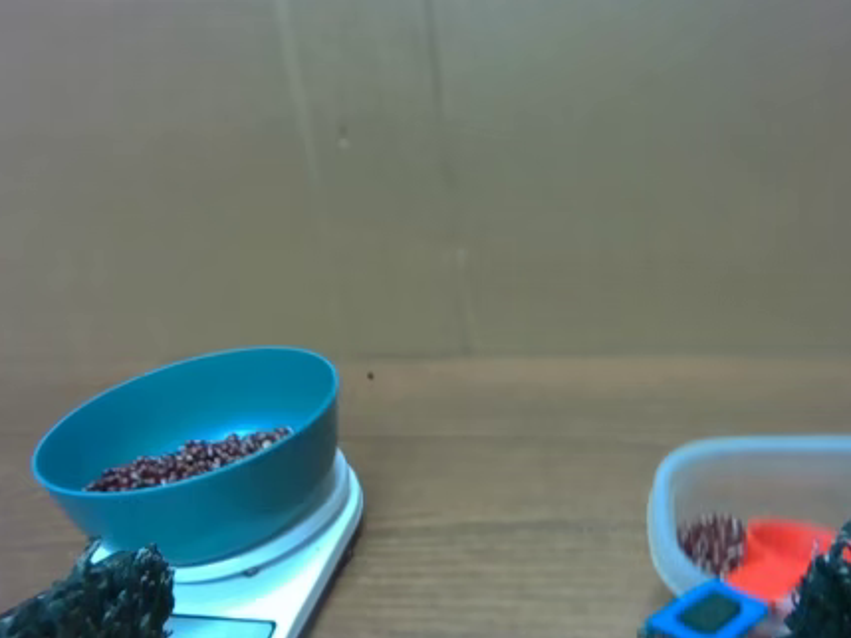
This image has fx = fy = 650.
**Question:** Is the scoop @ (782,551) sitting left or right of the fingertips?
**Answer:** right

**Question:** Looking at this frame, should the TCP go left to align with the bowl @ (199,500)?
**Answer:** Yes.

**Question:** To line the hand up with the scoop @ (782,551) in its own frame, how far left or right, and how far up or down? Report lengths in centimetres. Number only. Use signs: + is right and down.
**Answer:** [12.9, 12.8]

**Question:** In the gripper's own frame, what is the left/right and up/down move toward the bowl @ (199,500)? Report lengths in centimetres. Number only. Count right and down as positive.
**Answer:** [-14.0, 12.3]

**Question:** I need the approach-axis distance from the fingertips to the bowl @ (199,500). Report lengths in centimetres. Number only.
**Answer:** 17.8

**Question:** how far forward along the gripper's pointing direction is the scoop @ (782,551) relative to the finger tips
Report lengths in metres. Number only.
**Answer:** 0.150

